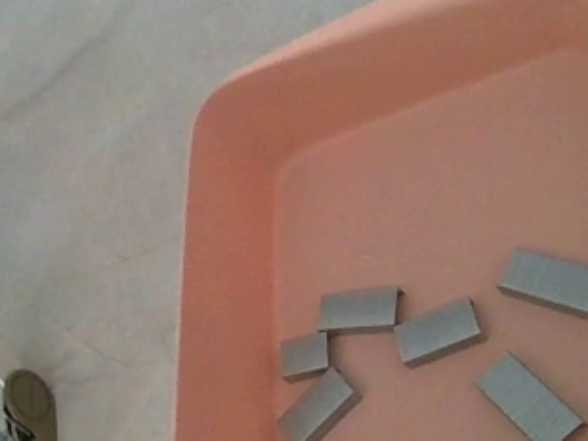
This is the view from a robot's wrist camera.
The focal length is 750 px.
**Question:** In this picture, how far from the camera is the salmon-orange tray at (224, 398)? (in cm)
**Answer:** 22.3 cm.

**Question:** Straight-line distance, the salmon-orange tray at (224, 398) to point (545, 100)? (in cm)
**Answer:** 13.3 cm.

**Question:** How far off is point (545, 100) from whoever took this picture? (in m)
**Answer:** 0.242 m.

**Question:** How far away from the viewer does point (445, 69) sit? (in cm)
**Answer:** 25.3 cm.

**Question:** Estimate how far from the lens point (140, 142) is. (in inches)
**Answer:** 13.6 in.

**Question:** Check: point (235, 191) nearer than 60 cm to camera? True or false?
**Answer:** True.

